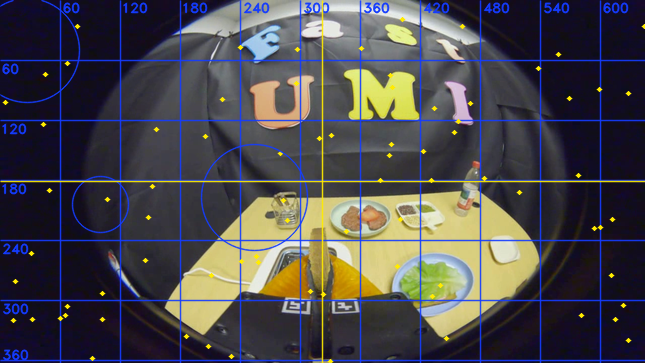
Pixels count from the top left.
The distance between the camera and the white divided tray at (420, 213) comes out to 50.4 centimeters.
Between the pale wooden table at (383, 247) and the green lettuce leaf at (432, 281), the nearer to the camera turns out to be the green lettuce leaf.
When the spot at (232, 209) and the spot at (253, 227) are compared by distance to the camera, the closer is the spot at (253, 227).
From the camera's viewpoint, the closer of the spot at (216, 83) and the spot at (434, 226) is the spot at (434, 226).
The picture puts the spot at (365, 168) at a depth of 77.4 centimeters.
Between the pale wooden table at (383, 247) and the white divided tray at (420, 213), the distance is 22.3 centimeters.
